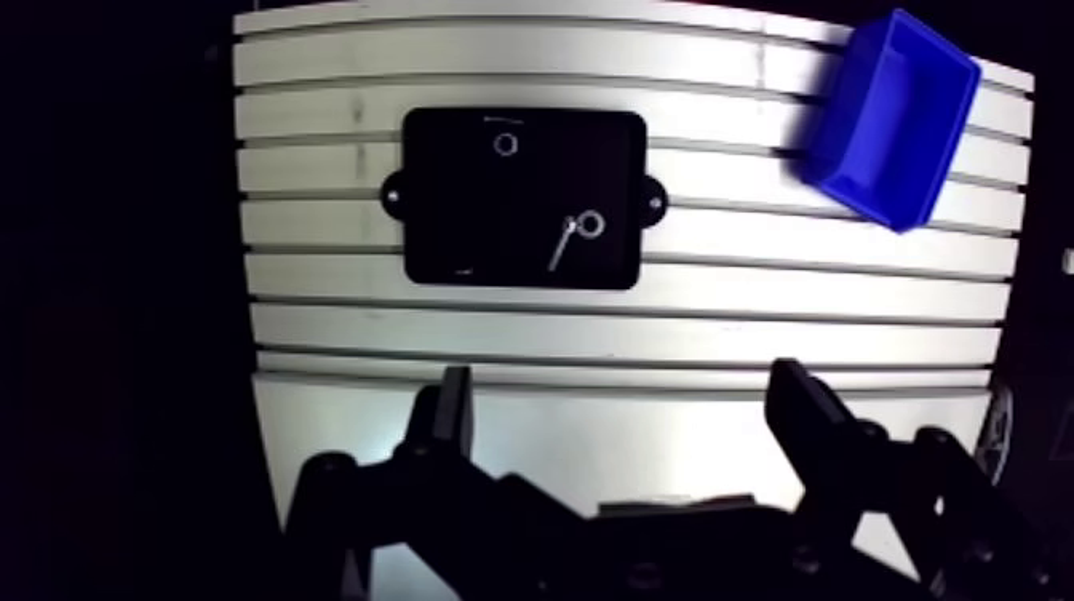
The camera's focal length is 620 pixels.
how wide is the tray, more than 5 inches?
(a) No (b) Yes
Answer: (b) Yes
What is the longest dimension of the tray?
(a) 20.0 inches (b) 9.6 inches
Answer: (b) 9.6 inches
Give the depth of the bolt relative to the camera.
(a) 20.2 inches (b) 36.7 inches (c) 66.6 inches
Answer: (a) 20.2 inches
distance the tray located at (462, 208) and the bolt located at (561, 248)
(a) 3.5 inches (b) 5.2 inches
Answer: (a) 3.5 inches
